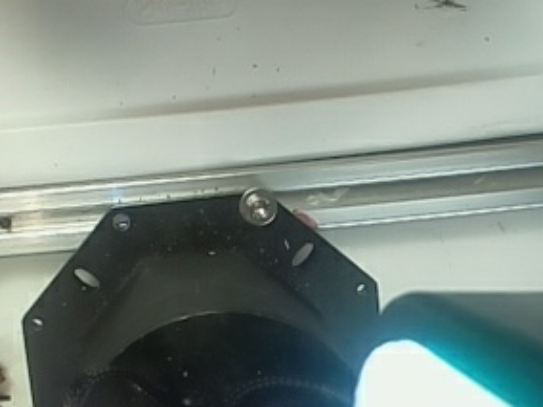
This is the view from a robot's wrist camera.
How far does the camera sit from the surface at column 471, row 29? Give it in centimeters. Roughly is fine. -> 32
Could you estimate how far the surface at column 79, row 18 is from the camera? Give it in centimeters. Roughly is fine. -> 28
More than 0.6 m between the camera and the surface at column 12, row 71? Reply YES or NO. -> NO
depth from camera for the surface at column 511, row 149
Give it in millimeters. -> 325
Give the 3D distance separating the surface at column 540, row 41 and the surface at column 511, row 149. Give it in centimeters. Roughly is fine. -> 5
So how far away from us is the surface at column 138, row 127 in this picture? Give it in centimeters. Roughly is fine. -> 29
